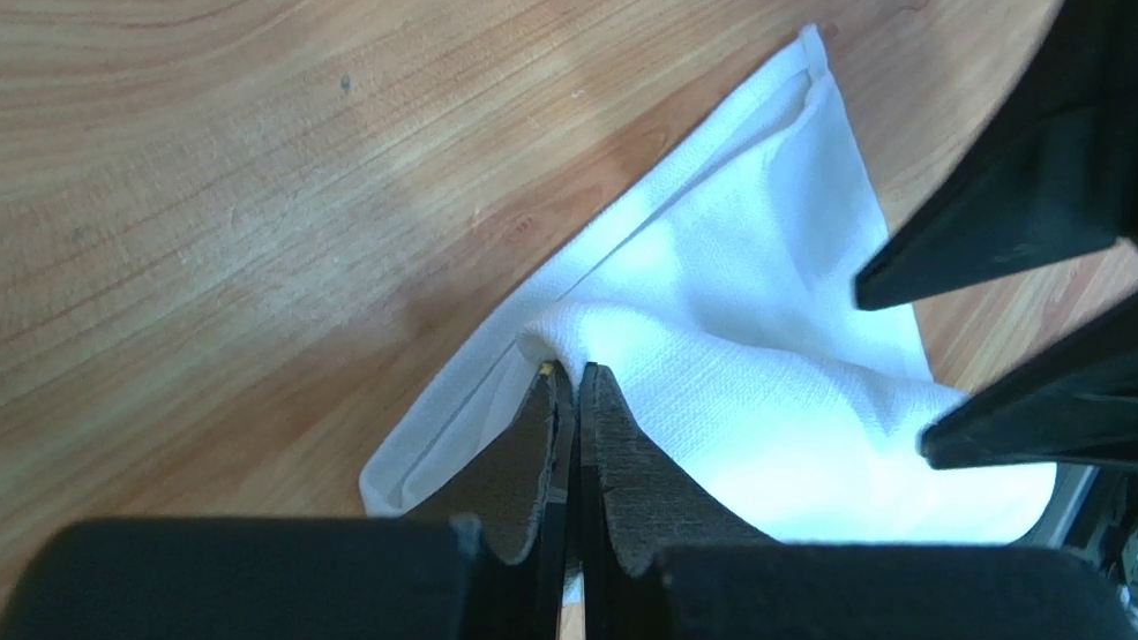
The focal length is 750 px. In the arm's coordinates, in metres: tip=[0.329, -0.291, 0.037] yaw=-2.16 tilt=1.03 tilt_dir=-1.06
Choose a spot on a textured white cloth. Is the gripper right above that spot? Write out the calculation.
Textured white cloth: pixel (783, 391)
Where the gripper would land: (511, 374)
Error right in the image ≈ 0.061 m
Error up in the image ≈ -0.005 m
Image right, in the arm's axes = (cos(yaw), sin(yaw)) = (cos(-2.16), sin(-2.16)) = (-0.556, -0.831)
Image up, in the arm's axes = (-sin(yaw), cos(yaw)) = (0.831, -0.556)
Move = error right × image right + error up × image up = 0.061 × (-0.556, -0.831) + (-0.005) × (0.831, -0.556) = (-0.038, -0.048) m
Target = tip + move = (0.329, -0.291) + (-0.038, -0.048) = (0.291, -0.339) m
Distance to move = √((-0.038)² + (-0.048)²) = 0.061 m
Lined up (within 0.02 m)? 0.061 ≥ 0.02, so no
